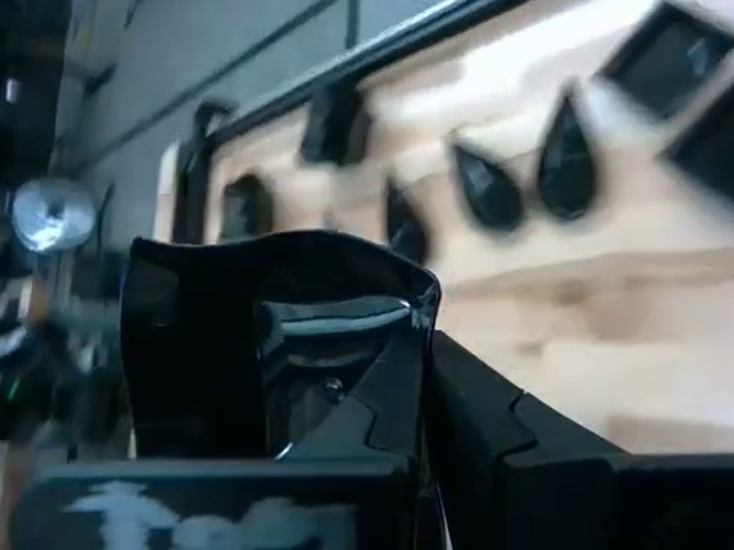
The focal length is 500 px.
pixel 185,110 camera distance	3087 millimetres.
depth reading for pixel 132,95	3895 millimetres.
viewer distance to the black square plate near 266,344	131 millimetres.
